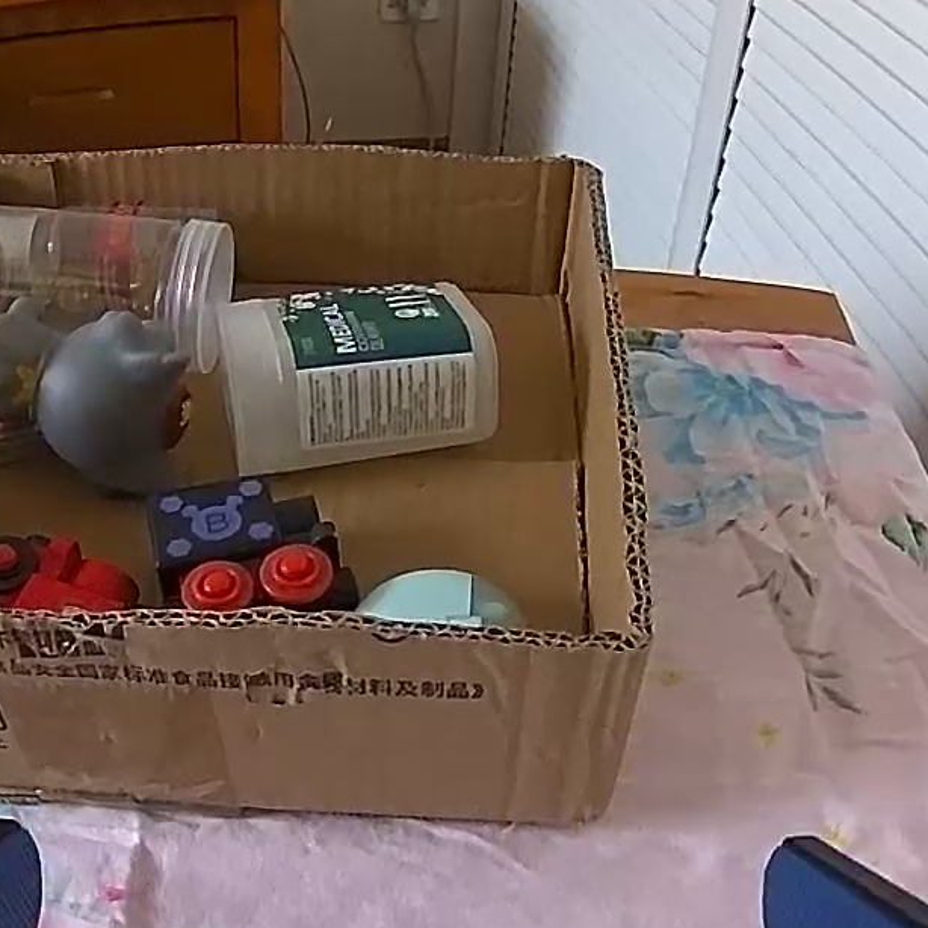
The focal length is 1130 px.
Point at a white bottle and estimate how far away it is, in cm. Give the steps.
Pixel: (365, 369)
Edges: (224, 392), (496, 350)
Span in the image = sqrt((496 - 224)^2 + (392 - 350)^2) = 275 px
Physical span ≈ 8.4 cm
Distance = focal length * physical span / span in the image = 1130 * 8.4 / 275 = 34.5 cm
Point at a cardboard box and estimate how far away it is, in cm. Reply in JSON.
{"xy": [263, 711], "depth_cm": 25.8}
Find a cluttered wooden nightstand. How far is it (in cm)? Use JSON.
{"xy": [79, 41], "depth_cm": 104.4}
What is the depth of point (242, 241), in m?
0.438
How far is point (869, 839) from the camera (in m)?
0.290
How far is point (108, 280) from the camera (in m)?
0.401
